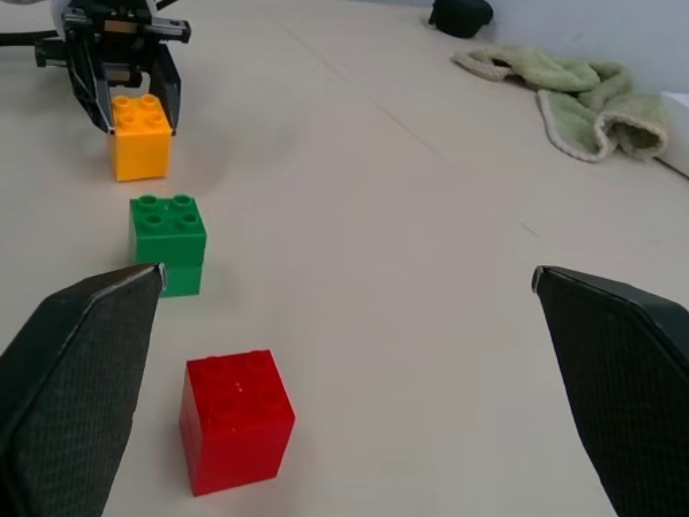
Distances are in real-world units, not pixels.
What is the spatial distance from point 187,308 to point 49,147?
0.527 feet

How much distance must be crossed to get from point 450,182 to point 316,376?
0.241 meters

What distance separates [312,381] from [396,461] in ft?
0.157

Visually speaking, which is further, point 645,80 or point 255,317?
point 645,80

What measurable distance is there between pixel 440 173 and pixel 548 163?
143 millimetres

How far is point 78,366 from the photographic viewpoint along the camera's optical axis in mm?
65

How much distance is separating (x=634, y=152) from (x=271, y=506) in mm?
583

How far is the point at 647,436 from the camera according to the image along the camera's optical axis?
71mm

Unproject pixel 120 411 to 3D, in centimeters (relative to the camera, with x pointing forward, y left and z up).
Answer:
(7.9, 3.3, -2.3)

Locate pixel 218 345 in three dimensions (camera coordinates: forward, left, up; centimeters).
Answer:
(23.9, 5.7, -3.9)

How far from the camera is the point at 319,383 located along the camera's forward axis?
0.236 m

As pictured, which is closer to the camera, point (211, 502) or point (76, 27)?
point (211, 502)

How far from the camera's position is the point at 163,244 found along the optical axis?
0.765 feet

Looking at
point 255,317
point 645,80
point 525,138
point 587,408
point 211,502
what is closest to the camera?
point 587,408

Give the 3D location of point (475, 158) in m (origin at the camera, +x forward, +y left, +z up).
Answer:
(0.483, -0.118, 0.091)

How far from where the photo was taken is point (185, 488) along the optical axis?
0.186 meters

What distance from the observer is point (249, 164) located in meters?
0.367

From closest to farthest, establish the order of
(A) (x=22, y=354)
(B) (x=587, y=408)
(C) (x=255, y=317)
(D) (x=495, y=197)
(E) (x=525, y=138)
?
(A) (x=22, y=354) < (B) (x=587, y=408) < (C) (x=255, y=317) < (D) (x=495, y=197) < (E) (x=525, y=138)

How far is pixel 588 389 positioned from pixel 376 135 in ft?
1.316

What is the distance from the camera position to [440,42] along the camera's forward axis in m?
0.794

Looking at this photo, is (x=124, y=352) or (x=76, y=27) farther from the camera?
(x=76, y=27)

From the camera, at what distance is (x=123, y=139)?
0.288m

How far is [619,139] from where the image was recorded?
60.9cm
